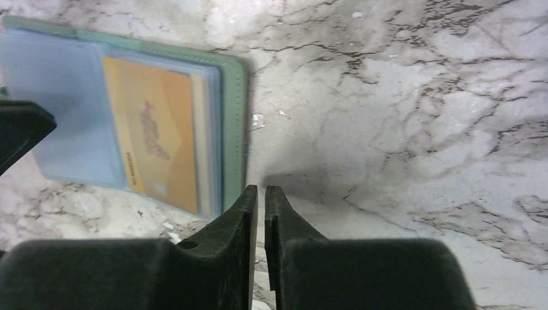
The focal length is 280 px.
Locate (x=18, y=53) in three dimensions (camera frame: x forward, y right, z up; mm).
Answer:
(160, -149, 60)

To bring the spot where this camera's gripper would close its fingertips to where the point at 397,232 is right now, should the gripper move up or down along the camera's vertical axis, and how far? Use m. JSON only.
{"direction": "down", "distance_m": 0.020}

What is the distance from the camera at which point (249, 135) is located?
5.76 inches

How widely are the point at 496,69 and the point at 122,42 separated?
0.548ft

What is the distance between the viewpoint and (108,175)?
188 millimetres

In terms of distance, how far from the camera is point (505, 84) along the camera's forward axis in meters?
0.099

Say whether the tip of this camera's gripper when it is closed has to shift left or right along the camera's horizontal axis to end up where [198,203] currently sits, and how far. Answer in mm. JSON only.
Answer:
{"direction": "left", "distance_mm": 41}

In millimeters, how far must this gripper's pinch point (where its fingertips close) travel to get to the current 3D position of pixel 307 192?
23

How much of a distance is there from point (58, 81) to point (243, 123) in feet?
0.387

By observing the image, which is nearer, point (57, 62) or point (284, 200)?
point (284, 200)

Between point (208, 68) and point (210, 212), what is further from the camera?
point (210, 212)

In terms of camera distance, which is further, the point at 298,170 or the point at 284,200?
the point at 298,170

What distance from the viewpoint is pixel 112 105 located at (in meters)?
0.161

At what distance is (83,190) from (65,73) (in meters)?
0.103

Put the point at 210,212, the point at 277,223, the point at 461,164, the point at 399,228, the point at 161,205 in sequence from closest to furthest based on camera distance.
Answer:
the point at 277,223, the point at 461,164, the point at 399,228, the point at 210,212, the point at 161,205

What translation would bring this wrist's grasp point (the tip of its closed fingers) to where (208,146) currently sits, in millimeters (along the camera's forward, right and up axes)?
(-1, -29, 24)

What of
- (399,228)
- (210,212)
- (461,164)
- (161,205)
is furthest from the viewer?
(161,205)

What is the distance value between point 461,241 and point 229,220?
0.112 meters

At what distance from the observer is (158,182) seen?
0.174 metres

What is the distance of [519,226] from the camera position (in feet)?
0.393

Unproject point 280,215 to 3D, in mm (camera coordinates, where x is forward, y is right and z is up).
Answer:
(99, 2, -21)

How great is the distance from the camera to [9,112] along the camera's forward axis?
12.5 centimetres

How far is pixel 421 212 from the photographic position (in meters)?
0.132

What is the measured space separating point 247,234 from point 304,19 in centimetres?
8.6

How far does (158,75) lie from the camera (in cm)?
13.8

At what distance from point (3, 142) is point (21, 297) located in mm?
139

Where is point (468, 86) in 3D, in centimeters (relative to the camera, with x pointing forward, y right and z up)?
(10.3, 7.2, 2.6)
